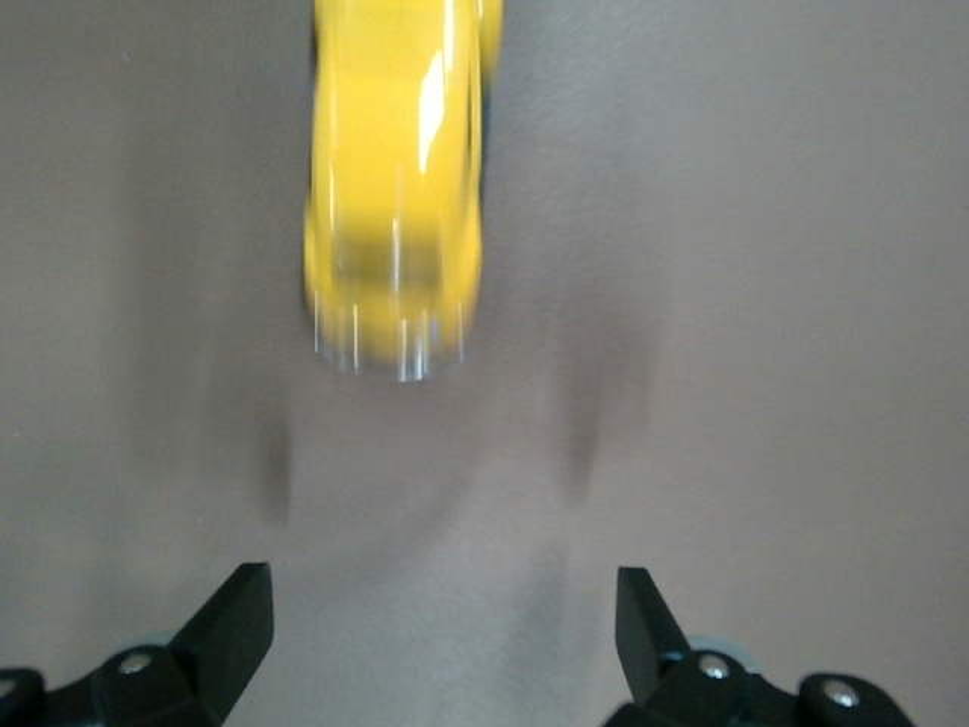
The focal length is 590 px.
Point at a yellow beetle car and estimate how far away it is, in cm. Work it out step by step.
Pixel: (405, 67)
Edge pixels: (311, 183), (479, 191)
Size in pixels = sqrt((479 - 311)^2 + (191 - 183)^2) = 168 px
Actual size: about 3.9 cm
Distance from the camera = focal length * actual size / size in pixels = 590 * 3.9 / 168 = 13.7 cm
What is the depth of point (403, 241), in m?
0.13
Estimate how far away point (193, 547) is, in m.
0.17
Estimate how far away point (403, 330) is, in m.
0.15
